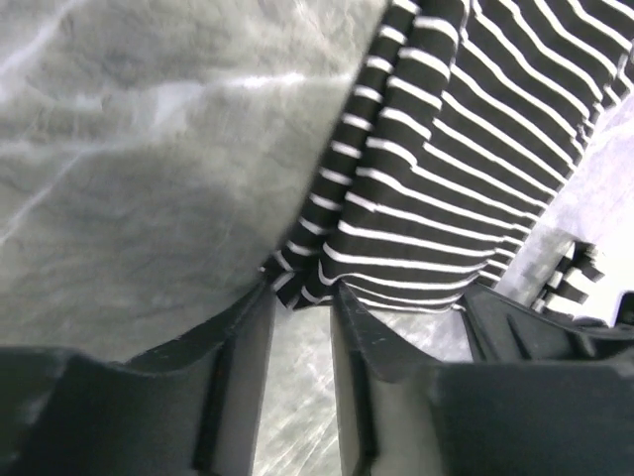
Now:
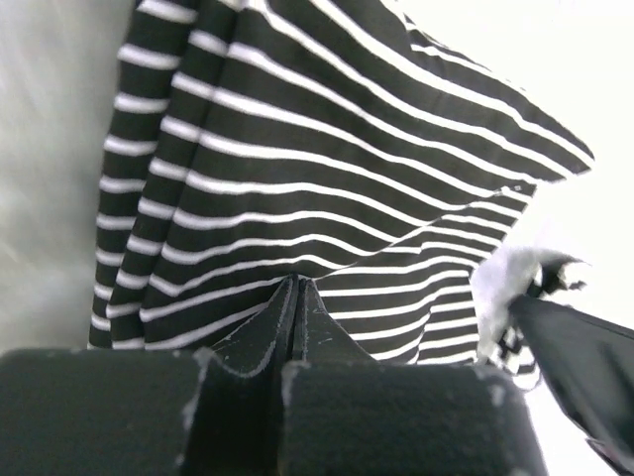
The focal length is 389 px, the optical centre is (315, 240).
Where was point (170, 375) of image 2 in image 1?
on the gripper
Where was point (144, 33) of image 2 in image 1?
moved
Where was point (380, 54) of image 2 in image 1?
out of view
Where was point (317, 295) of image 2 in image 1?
moved
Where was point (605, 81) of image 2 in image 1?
out of view
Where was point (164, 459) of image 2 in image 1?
on the gripper
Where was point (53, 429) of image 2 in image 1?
on the gripper
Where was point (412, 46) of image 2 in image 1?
out of view
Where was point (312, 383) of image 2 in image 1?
on the gripper
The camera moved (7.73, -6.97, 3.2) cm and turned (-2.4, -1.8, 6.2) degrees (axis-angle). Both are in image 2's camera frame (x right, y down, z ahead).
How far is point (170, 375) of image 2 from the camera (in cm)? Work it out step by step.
Same point in image 1: it moves with the camera, so can't triangulate
Depth by eye ~ 3.2 cm
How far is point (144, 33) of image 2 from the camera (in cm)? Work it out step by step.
Same point in image 1: it moved, so can't triangulate
Depth by eye ~ 8.4 cm
